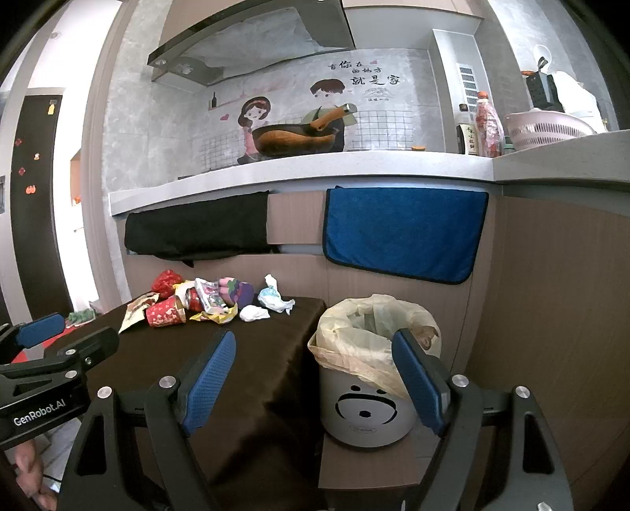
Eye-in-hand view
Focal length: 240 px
(1) I need to know which of point <477, 183> and point <272, 145> is farther from the camera.
Solution: Point <272, 145>.
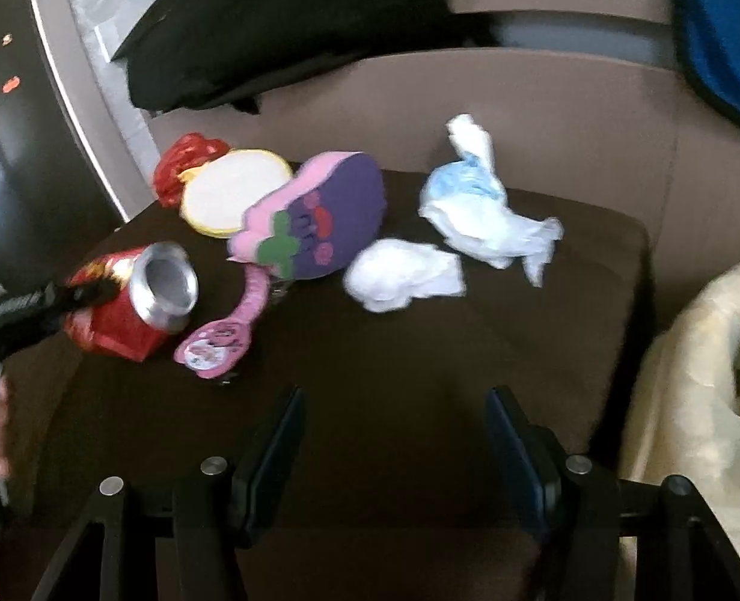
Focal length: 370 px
(2) I need to know which of point <118, 387> and point <374, 494> is farther from the camera.
Solution: Point <118, 387>.
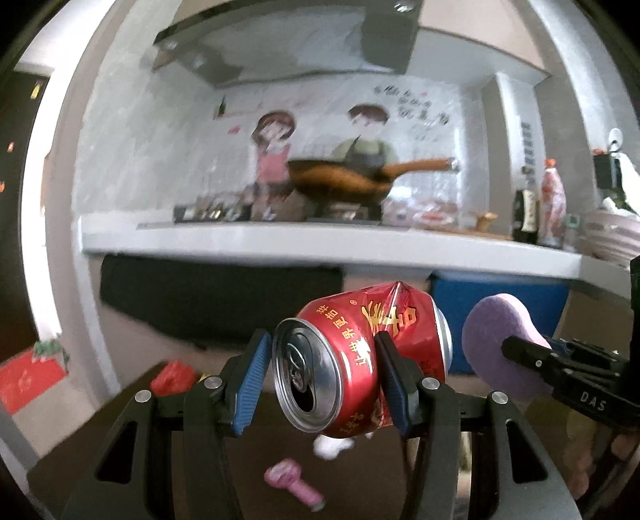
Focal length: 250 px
(3) I need to know which of point <202, 256> and point <455, 115> is farther from the camera.
Solution: Point <455, 115>.
